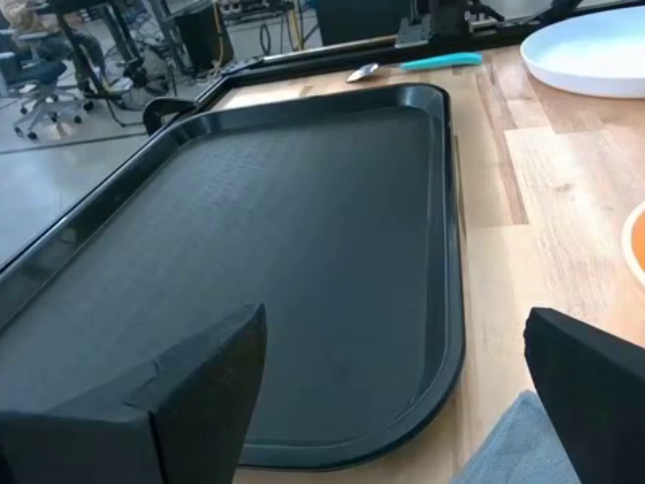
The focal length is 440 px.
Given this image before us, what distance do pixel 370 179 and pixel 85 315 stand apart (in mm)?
269

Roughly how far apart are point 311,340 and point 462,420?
0.107 meters

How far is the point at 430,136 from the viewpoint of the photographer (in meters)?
0.444

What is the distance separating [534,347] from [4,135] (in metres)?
3.903

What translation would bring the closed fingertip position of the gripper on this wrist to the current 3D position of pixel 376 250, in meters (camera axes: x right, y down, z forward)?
(0.024, -0.013, 0.224)

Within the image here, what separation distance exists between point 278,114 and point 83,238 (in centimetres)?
27.2

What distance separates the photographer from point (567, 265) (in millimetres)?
276

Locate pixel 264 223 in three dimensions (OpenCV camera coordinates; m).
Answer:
(-0.052, -0.016, 0.397)

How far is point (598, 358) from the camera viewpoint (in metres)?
0.073

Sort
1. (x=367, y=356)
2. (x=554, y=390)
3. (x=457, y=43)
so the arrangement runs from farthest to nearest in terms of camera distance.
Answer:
(x=457, y=43), (x=367, y=356), (x=554, y=390)

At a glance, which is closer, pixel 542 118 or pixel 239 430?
pixel 239 430

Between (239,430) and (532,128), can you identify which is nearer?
(239,430)

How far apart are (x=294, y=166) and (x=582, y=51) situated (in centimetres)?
41.5

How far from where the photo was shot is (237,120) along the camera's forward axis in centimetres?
59.3

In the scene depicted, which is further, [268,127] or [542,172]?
[268,127]

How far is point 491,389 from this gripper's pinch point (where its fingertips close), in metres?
0.150

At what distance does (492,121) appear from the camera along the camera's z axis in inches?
17.54

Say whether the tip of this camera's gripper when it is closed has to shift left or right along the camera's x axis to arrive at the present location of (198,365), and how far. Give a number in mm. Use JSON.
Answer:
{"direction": "left", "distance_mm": 39}

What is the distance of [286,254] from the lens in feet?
1.168

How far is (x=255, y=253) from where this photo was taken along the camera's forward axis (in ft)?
1.206

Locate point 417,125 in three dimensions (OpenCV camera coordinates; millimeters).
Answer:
(104, -126, 467)

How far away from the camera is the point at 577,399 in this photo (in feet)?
0.262

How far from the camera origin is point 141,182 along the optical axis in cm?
53.7

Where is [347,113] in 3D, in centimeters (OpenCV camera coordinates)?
(3.1, -15.7, 53.2)

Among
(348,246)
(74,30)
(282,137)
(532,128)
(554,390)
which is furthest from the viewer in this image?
(74,30)

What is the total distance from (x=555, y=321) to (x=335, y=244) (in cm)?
26.5

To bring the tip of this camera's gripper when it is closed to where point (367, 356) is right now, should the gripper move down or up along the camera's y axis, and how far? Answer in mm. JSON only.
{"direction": "down", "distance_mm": 50}
